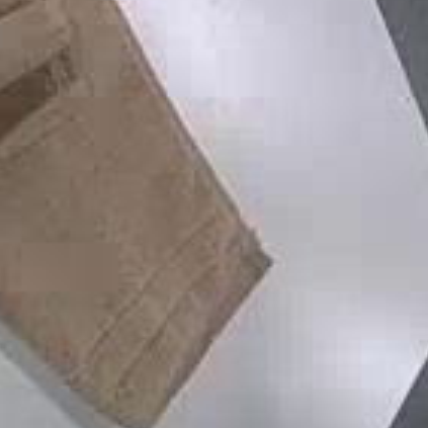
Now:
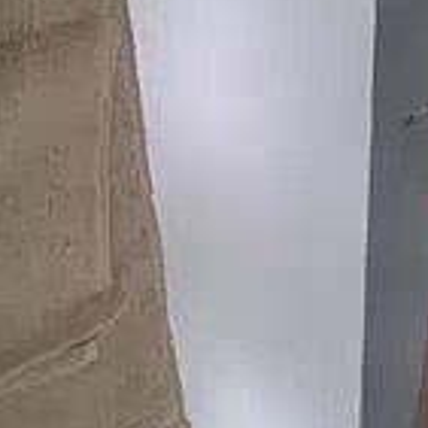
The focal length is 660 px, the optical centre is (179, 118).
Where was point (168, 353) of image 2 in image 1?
[191, 147]
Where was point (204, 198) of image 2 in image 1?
out of view
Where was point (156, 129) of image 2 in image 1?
out of view
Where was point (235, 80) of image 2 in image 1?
out of view
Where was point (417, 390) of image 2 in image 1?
out of view
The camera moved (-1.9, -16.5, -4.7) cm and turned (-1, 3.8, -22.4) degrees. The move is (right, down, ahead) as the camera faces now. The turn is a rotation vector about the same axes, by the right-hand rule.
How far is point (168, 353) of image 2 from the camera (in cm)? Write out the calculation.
Match in image 1: (191, 147)
Lens distortion: small
Corrected for the turn = (191, 147) rotated by (1, -3.8, 22.4) degrees = (139, 130)
Disparity in y = 130 − 353 = -223 px
Pixels from centre = 130 − 118 = 12 px
Depth = (focal length × move down − pixels from centre × move ahead) / disparity = (660 × (-16.5) − 12 × (-4.7)) / (-223) = (-10890 − (-56.4)) / (-223) = -10833.6 / (-223) = 48.6 cm
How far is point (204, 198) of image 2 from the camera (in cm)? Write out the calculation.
Match in image 1: out of view, so can't triangulate
Estimated depth ≈ 45.3 cm
